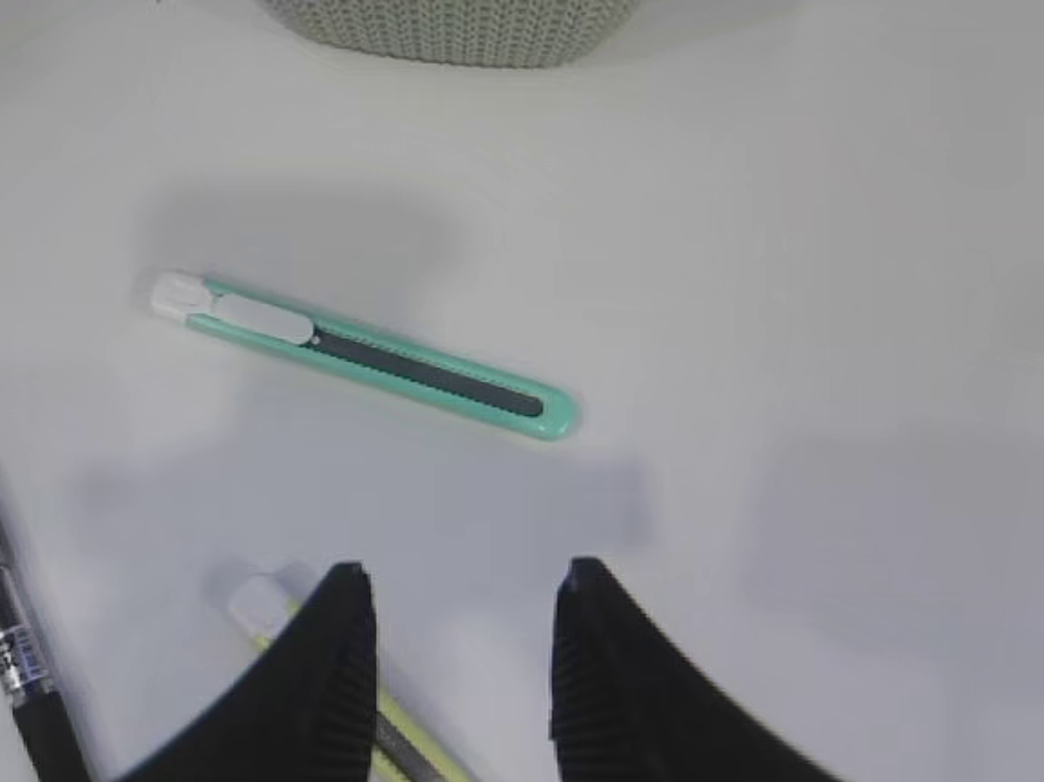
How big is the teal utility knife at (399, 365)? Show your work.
Real span ≈ 12.9 cm
Opposite edges: (152, 287), (573, 420)
Span in the image = √((573 - 152)² + (420 - 287)²) = 442 px
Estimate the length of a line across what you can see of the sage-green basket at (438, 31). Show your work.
Real span ≈ 9.9 cm
Opposite edges: (301, 33), (608, 33)
Span in the image = 608 - 301 = 307 px
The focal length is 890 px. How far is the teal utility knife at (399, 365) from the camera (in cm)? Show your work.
Depth = focal length · real span / span in the image = 890 · 12.9 / 442 = 26.0 cm
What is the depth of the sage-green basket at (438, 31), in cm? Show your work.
Depth = focal length · real span / span in the image = 890 · 9.9 / 307 = 28.7 cm
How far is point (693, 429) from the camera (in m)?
0.264
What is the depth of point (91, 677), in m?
0.241
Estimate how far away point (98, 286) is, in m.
0.272
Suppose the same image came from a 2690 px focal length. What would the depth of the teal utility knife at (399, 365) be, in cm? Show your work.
Depth = focal length · real span / span in the image = 2690 · 12.9 / 442 = 78.5 cm
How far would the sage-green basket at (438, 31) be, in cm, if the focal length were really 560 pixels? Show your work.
Depth = focal length · real span / span in the image = 560 · 9.9 / 307 = 18.1 cm
